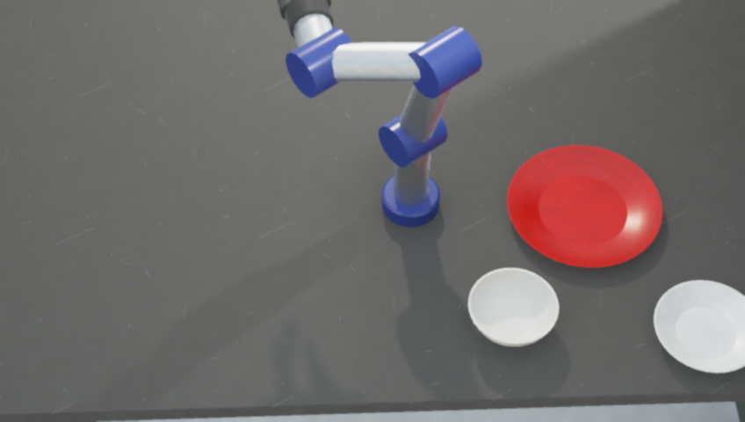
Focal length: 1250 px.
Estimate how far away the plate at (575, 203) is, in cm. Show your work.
Real span ~ 25.1 cm
Endpoints: (508, 190), (660, 221)
Apparent span = sqrt((660 - 508)**2 + (221 - 190)**2) = 155 px
Depth = focal length * real span / apparent span = 1250 * 25.1 / 155 = 202.4 cm
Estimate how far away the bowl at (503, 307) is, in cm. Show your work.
Real span ~ 13.4 cm
Endpoints: (469, 307), (558, 307)
Apparent span = 558 - 469 = 89 px
Depth = focal length * real span / apparent span = 1250 * 13.4 / 89 = 188.2 cm
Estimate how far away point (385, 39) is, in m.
2.303
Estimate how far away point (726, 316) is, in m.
1.928
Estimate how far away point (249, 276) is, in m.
1.982
